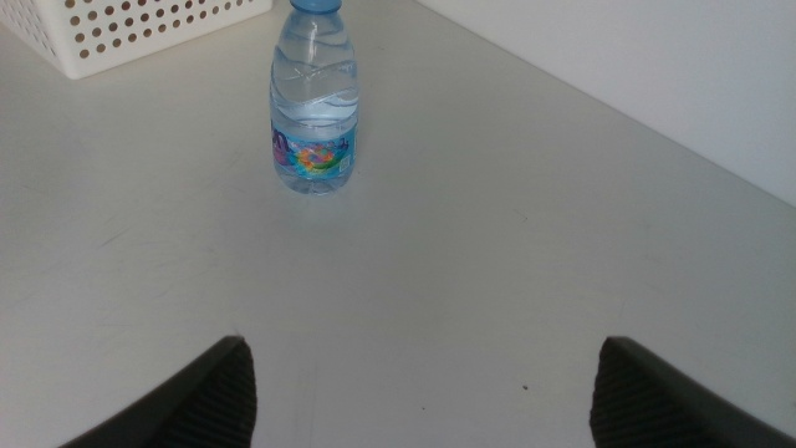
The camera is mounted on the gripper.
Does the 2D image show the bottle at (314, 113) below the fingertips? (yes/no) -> no
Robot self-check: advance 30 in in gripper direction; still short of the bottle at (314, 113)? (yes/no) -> no
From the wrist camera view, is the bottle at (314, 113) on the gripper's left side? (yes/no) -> yes
